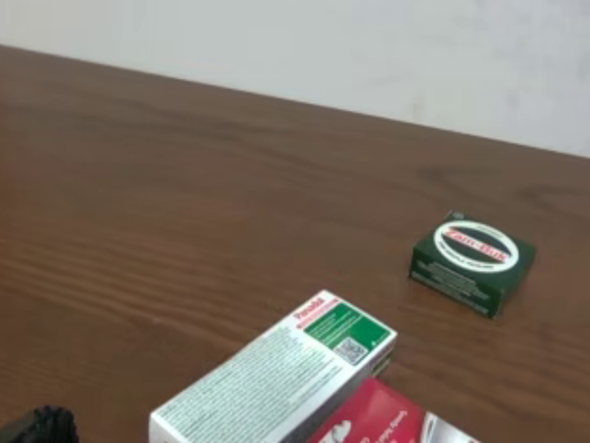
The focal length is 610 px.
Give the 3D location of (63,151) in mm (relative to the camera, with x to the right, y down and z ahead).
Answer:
(-186, -57, 517)

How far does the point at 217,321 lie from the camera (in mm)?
357

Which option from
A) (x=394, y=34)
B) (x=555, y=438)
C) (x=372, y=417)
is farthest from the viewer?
(x=394, y=34)

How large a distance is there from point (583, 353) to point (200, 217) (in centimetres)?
27.0

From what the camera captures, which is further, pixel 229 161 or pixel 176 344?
pixel 229 161

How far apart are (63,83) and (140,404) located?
43.3 centimetres

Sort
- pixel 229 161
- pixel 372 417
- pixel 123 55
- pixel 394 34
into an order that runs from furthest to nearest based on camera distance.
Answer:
pixel 123 55 > pixel 394 34 > pixel 229 161 > pixel 372 417

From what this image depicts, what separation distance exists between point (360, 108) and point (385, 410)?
39.7 centimetres

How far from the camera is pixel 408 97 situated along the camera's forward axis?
593mm

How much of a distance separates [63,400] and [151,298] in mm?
81

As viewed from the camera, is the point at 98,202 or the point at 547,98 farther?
the point at 547,98

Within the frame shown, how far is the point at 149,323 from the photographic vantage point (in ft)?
1.163

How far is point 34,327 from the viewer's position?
1.142 ft

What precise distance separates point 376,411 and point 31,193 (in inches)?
12.31

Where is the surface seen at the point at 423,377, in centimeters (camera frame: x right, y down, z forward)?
(7.0, 8.5, 32.8)

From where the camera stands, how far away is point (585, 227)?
0.466 m

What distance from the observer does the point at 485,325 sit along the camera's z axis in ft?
1.197

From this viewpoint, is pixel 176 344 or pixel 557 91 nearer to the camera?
pixel 176 344

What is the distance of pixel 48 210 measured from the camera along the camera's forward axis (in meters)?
0.443

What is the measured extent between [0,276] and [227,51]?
340mm

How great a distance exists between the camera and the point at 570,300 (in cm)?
38.8

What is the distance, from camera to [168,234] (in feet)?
1.400

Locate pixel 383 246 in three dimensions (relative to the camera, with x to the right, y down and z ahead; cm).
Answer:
(6.3, 1.7, 42.9)
